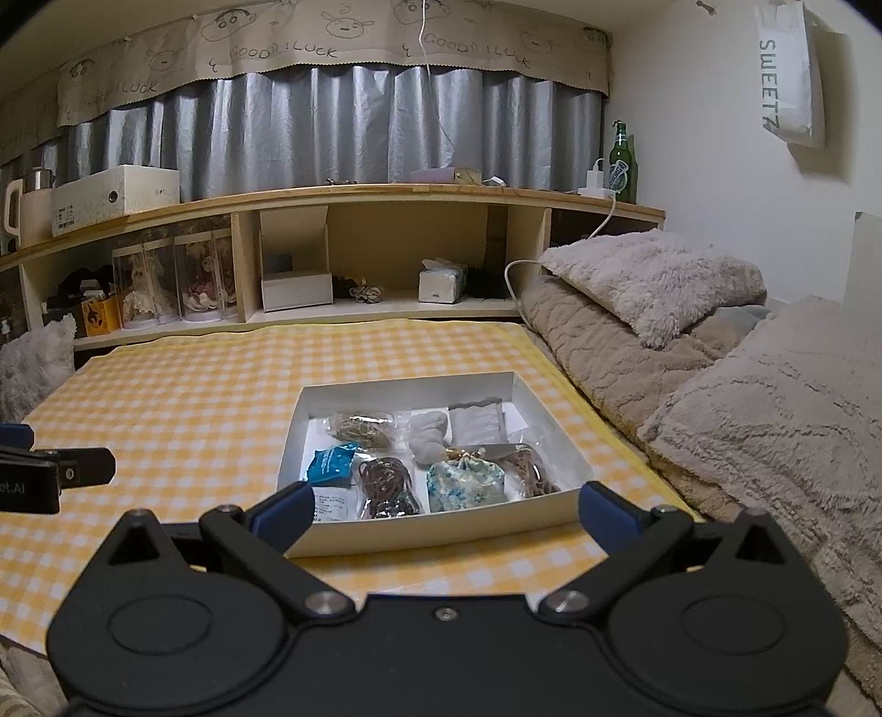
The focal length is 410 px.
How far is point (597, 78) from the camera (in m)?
0.98
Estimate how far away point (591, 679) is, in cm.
4.0
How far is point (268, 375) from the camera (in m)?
0.67
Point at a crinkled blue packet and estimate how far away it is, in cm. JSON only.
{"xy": [331, 466], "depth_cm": 44.1}
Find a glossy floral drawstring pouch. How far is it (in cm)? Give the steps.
Location: (466, 483)
Edge pixels: (427, 487), (504, 475)
Apparent span = sqrt((504 - 427)^2 + (487 - 475)^2) = 78 px
Real span: about 7.9 cm
Depth = focal length * real span / apparent span = 410 * 7.9 / 78 = 41.5 cm
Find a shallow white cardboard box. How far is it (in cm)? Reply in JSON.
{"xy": [441, 522], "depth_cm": 34.7}
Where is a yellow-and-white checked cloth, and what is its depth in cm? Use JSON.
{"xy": [193, 408], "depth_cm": 55.8}
